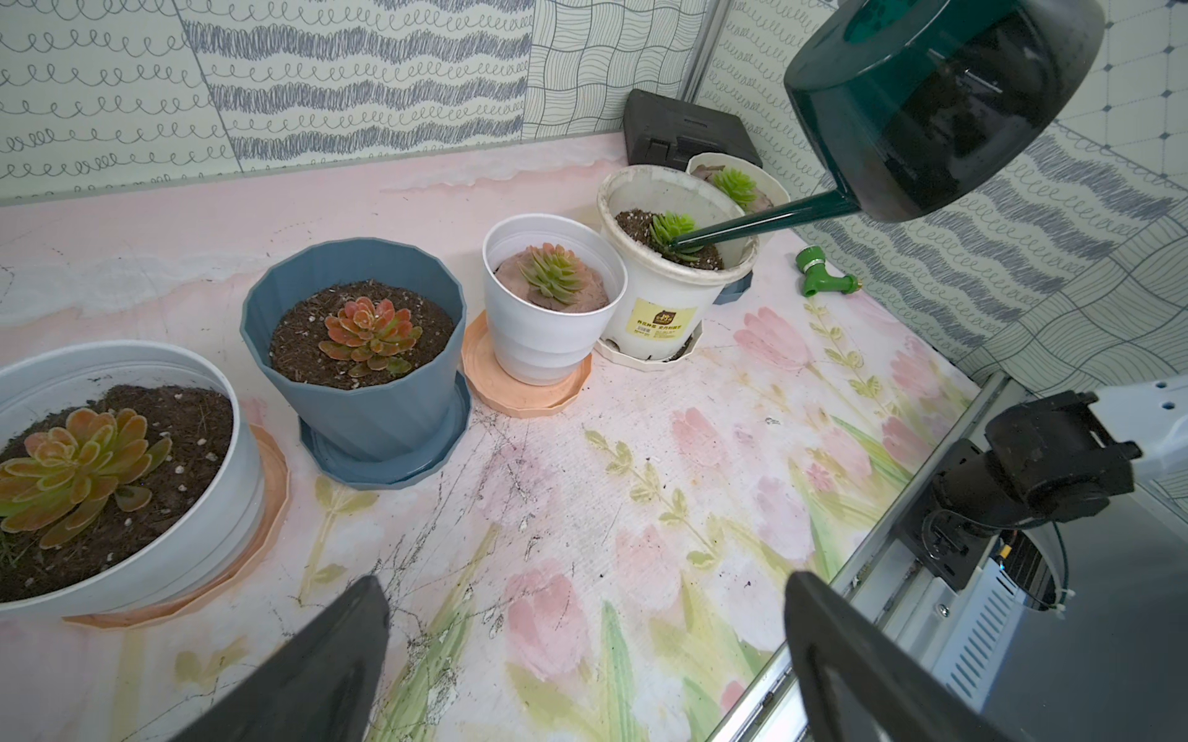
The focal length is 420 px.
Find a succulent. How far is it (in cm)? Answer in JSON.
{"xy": [373, 333], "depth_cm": 29.6}
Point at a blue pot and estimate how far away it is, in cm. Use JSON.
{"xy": [381, 421], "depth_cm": 28.0}
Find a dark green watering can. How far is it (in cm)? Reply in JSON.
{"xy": [925, 86], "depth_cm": 26.1}
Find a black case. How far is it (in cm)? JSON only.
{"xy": [670, 130], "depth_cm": 72.2}
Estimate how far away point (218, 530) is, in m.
0.226
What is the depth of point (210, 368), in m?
0.239
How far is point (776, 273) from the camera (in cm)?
65.5
